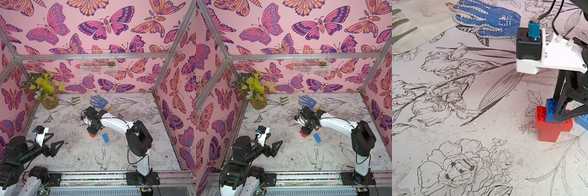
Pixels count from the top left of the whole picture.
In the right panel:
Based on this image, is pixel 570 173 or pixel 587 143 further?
pixel 587 143

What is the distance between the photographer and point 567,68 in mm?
272

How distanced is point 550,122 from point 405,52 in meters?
0.326

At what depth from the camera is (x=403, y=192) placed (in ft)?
1.184

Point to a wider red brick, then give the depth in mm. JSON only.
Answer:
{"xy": [541, 118], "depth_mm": 371}

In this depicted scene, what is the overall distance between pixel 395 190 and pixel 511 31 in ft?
1.317

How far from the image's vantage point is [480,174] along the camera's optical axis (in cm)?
37.3

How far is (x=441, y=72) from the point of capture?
1.622ft

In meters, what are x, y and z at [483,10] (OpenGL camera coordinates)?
(-0.011, 0.219, -0.631)

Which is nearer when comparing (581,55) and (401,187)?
(581,55)

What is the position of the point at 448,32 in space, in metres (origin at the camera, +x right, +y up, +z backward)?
(-0.086, 0.141, -0.566)

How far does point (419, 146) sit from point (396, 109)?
0.263ft

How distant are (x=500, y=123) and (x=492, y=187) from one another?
0.354ft

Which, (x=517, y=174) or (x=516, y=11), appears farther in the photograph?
(x=516, y=11)

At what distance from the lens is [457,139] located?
40.8cm

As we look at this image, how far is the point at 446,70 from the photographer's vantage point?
49.9cm

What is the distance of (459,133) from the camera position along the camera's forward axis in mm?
415

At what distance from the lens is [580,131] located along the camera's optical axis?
418 millimetres
